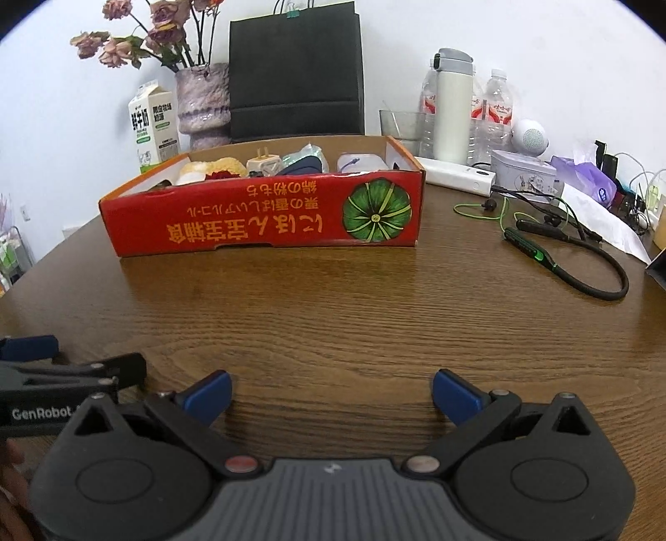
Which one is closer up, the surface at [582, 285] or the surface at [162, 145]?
The surface at [582, 285] is nearer the lens.
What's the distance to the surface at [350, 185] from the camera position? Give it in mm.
242 mm, roughly.
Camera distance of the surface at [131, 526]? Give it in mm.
Estimated at 32 mm.
